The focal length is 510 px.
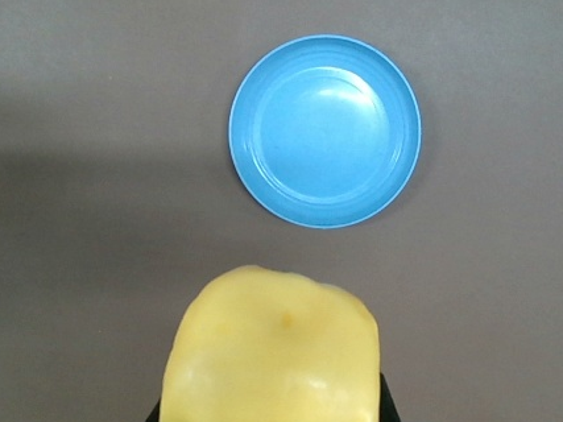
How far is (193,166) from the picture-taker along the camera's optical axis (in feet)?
1.858

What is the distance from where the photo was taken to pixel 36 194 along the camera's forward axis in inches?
23.36

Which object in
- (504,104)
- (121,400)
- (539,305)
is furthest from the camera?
(121,400)

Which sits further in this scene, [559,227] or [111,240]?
[111,240]

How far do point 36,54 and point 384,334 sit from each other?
49.2 centimetres

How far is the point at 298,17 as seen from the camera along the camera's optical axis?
0.521m

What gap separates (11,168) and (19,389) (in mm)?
279

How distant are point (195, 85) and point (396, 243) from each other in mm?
276

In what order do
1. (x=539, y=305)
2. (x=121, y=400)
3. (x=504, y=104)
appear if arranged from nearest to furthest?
(x=504, y=104), (x=539, y=305), (x=121, y=400)

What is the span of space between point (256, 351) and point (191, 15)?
48.0cm

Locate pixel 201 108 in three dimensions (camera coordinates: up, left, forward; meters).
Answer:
(0.109, 0.085, 0.552)

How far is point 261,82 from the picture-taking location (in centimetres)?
52.7

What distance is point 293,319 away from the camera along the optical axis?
0.129 meters

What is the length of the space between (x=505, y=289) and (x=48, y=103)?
0.546 metres

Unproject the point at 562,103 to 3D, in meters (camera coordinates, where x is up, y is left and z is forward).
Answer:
(0.112, -0.292, 0.510)

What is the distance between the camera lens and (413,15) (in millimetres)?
508

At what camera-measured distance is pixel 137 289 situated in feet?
1.984

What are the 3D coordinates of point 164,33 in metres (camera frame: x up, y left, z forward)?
(0.185, 0.122, 0.539)

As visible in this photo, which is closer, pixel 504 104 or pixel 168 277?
pixel 504 104

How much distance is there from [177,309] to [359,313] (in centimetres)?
49.5

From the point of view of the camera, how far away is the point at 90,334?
0.624 metres

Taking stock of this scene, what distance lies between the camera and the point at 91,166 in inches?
22.80

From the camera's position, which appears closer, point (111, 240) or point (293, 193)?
point (293, 193)
